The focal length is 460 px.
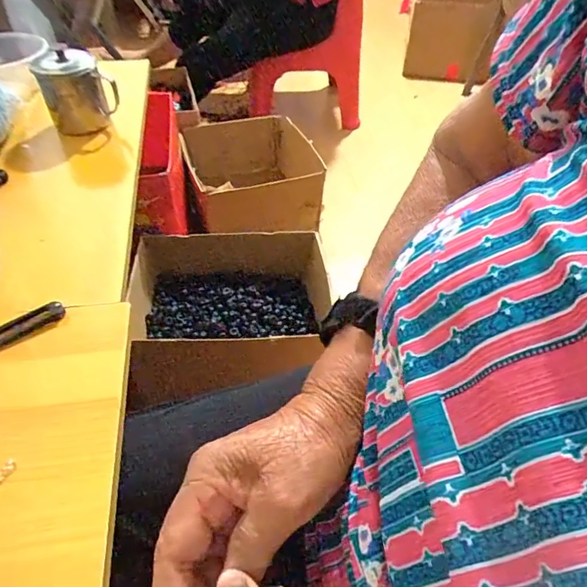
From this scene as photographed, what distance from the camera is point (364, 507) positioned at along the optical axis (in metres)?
0.226

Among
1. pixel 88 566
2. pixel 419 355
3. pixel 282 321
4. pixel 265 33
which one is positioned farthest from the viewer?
pixel 265 33

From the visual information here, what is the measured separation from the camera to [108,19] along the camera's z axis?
1630mm

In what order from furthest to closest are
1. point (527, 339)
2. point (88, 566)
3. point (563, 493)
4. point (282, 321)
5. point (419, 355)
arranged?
point (282, 321) > point (88, 566) > point (419, 355) > point (527, 339) > point (563, 493)

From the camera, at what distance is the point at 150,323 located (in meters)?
0.844

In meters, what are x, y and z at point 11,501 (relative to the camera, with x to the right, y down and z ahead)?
(-0.190, 0.140, 0.310)

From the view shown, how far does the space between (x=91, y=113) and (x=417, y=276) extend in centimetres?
59.6

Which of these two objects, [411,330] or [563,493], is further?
[411,330]

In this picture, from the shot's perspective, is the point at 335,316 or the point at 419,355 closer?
the point at 419,355

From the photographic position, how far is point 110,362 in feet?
1.291

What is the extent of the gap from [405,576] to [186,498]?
108 mm

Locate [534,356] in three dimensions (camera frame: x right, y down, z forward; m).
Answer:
(0.076, 0.020, 0.145)

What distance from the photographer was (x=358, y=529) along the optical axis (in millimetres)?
224

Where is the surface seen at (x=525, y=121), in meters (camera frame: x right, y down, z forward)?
(0.109, -0.081, 0.217)

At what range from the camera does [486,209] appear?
0.190 m

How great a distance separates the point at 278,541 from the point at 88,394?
0.232 metres

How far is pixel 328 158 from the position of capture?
2490 millimetres

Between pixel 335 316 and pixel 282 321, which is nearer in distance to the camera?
pixel 335 316

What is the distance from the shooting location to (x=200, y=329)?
833mm

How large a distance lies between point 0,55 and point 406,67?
5.574 feet

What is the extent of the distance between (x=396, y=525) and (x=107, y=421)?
24.3 centimetres

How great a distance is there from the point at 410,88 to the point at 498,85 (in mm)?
2005

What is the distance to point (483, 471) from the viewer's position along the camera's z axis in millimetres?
153
